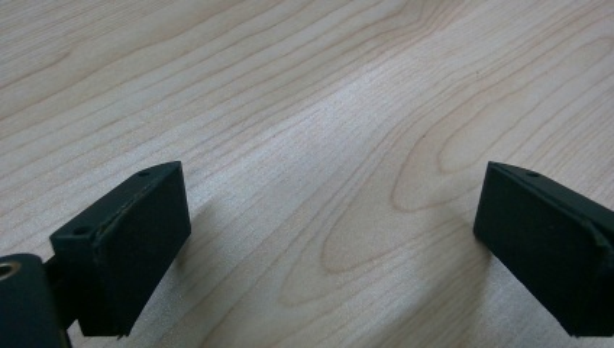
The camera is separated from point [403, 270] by 7 centimeters.
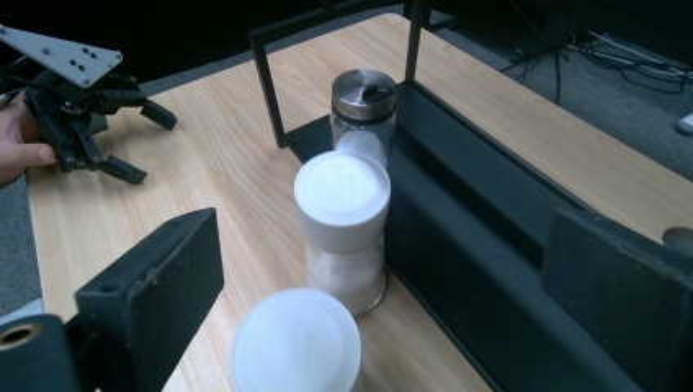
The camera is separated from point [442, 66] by 54 centimeters.
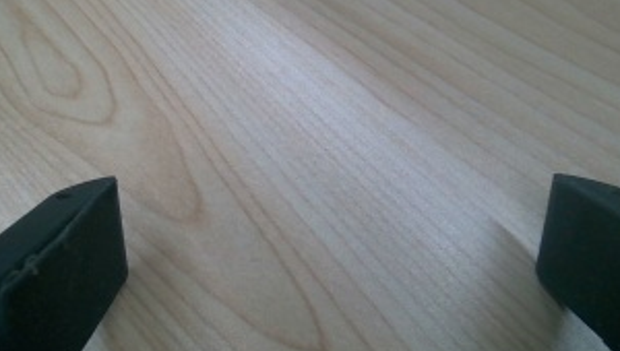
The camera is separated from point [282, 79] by 14 centimeters.
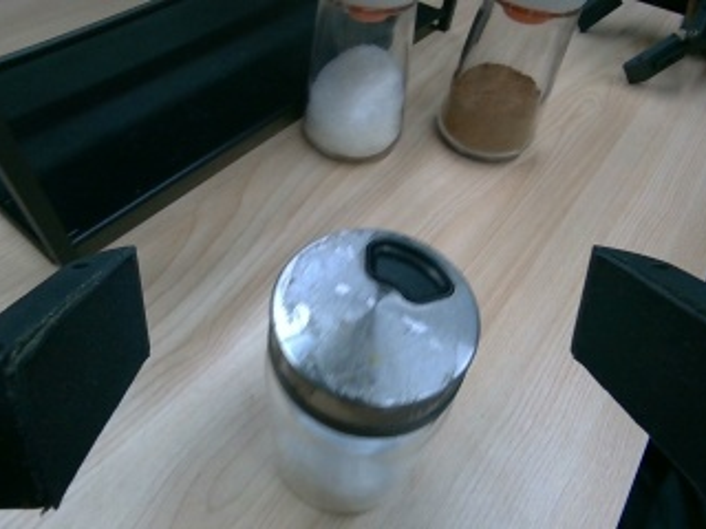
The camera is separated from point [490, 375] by 19 centimeters.
